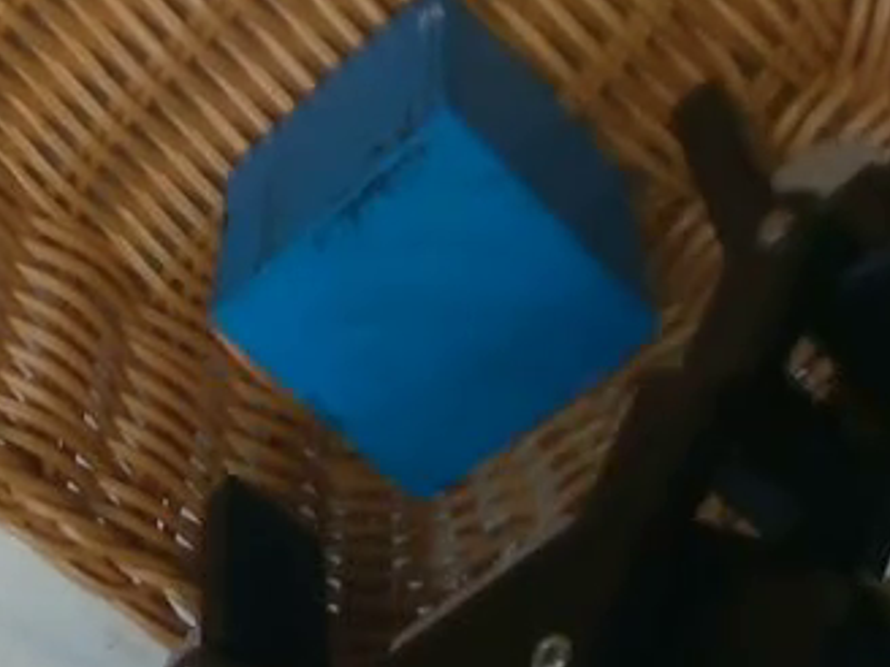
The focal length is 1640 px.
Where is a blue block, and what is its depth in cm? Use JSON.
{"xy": [438, 245], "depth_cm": 24.0}
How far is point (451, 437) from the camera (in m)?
0.262
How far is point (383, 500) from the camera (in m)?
0.326
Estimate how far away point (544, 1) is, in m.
0.271
